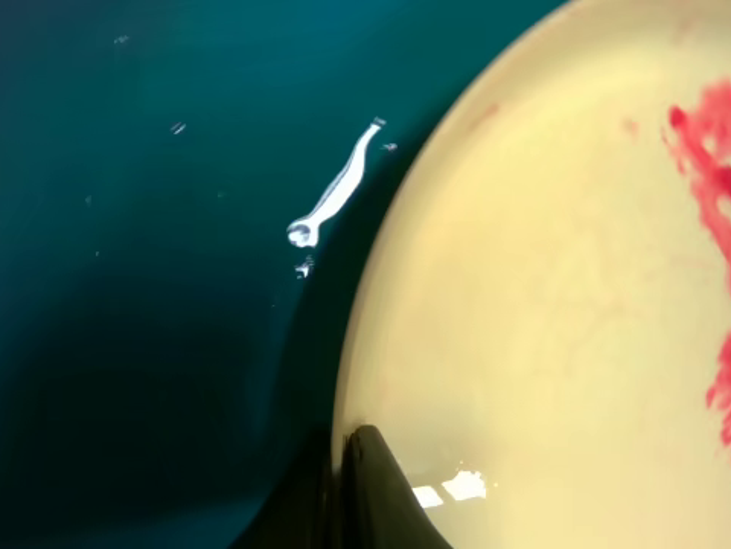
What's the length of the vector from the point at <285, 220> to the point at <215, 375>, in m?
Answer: About 0.036 m apart.
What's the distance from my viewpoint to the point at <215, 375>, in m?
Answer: Estimated at 0.103 m.
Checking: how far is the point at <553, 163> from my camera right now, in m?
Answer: I'd estimate 0.103 m.
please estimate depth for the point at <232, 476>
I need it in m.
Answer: 0.104 m, roughly.
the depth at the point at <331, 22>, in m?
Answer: The depth is 0.110 m.
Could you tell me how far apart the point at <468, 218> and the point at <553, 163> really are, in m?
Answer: Just about 0.022 m.
